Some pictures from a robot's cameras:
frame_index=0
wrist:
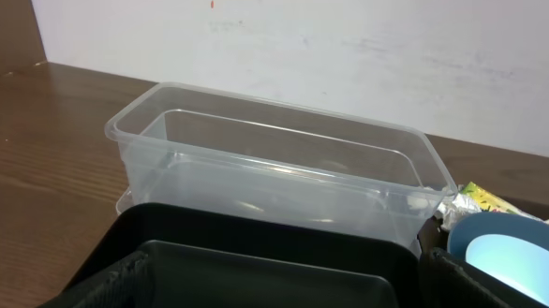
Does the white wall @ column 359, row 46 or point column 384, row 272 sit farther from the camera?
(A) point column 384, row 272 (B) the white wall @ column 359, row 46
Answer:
(B) the white wall @ column 359, row 46
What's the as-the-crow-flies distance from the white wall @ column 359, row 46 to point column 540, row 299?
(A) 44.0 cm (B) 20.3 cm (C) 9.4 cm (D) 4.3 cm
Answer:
(A) 44.0 cm
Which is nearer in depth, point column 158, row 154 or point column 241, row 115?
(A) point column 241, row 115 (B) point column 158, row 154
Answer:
(B) point column 158, row 154
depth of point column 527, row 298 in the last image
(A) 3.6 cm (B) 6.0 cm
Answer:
(B) 6.0 cm
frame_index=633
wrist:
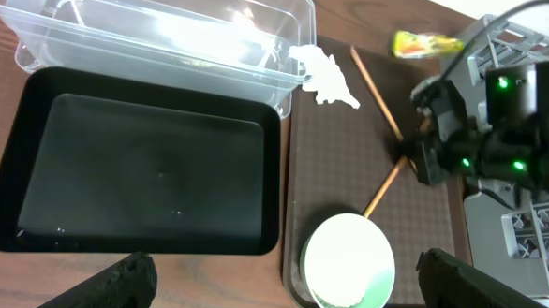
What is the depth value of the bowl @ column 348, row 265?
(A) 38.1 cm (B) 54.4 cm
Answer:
(A) 38.1 cm
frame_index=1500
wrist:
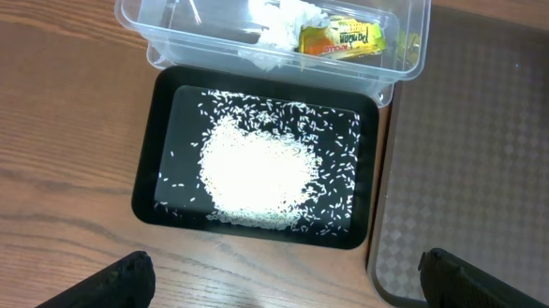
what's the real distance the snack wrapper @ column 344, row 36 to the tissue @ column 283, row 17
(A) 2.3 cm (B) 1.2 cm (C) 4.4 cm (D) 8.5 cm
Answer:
(D) 8.5 cm
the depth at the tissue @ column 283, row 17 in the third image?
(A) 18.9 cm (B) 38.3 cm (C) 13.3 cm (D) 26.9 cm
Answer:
(B) 38.3 cm
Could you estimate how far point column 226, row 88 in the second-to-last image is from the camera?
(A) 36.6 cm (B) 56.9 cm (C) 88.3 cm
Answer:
(A) 36.6 cm
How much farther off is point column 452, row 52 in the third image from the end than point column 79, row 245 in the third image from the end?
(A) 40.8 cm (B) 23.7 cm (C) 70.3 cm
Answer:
(B) 23.7 cm
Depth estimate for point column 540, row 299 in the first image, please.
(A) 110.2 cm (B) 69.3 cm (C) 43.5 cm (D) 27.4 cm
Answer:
(D) 27.4 cm
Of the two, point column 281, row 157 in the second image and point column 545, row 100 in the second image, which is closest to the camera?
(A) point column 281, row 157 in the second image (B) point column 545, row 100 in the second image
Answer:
(B) point column 545, row 100 in the second image
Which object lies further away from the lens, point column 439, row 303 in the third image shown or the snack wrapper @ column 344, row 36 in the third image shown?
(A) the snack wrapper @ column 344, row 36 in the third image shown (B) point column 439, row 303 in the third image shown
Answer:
(A) the snack wrapper @ column 344, row 36 in the third image shown
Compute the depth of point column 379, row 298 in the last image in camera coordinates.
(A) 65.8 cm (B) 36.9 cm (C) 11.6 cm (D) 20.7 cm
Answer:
(B) 36.9 cm
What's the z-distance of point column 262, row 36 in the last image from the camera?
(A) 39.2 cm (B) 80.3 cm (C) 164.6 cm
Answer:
(A) 39.2 cm
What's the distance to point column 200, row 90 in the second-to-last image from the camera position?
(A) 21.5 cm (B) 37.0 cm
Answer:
(B) 37.0 cm
